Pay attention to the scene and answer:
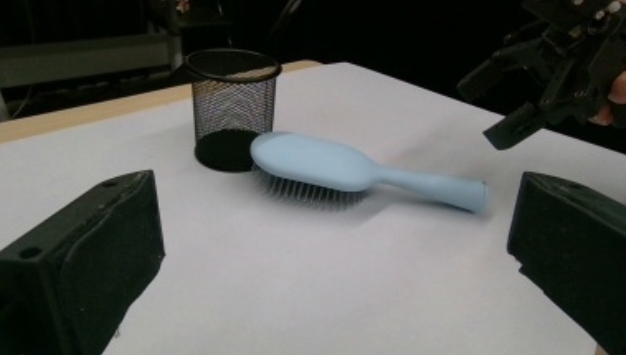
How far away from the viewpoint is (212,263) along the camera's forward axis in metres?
0.262

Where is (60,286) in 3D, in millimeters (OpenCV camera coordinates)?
(-40, 17, 56)

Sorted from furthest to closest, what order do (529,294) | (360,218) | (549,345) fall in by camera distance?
1. (360,218)
2. (529,294)
3. (549,345)

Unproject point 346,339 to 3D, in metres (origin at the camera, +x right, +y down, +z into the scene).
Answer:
(0.021, 0.102, 0.223)

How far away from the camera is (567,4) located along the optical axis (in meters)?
0.254

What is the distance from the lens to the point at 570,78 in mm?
262

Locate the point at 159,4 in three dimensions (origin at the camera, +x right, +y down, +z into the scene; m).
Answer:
(-0.852, -0.962, 1.989)

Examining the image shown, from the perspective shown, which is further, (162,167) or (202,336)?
(162,167)

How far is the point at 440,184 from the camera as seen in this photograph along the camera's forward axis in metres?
0.334

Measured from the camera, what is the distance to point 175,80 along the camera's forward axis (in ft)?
3.810

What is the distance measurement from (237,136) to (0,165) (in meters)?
0.220

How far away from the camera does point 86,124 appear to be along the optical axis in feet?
1.345

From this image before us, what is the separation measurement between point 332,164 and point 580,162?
365 mm

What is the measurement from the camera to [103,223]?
0.066 metres

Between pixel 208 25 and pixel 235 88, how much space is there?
1865 millimetres

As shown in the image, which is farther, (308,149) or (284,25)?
(284,25)

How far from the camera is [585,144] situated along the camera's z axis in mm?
524

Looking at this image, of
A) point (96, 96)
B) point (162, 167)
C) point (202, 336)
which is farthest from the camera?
point (96, 96)

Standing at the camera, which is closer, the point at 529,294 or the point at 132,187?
the point at 132,187

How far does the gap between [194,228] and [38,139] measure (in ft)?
0.742

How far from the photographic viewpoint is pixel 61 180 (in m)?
0.321

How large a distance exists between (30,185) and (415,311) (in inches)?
13.22

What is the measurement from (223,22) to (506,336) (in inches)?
83.90
